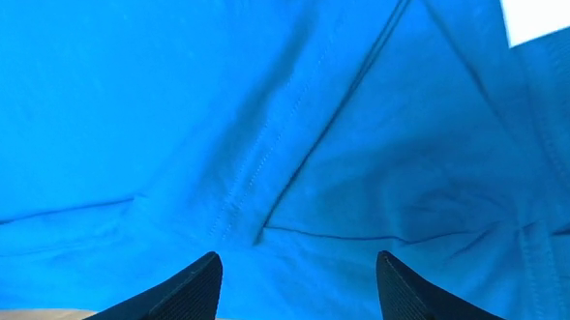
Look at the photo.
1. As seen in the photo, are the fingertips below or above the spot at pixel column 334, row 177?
below
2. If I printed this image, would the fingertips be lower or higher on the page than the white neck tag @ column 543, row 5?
lower
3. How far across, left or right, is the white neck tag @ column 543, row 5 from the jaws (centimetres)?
7.8 centimetres to the right
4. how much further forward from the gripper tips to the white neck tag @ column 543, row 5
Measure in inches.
around 1.7 inches
